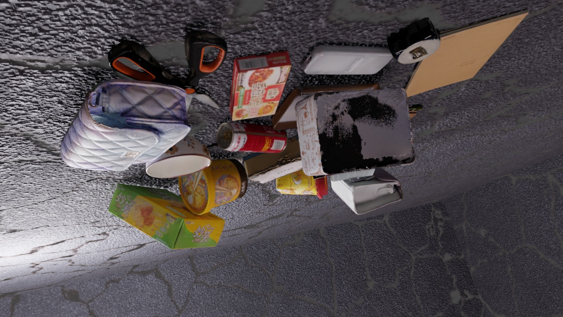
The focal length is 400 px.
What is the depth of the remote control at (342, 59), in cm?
59.4
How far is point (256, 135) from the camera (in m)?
0.73
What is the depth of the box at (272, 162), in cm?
94.1
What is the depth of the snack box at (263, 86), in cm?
60.4
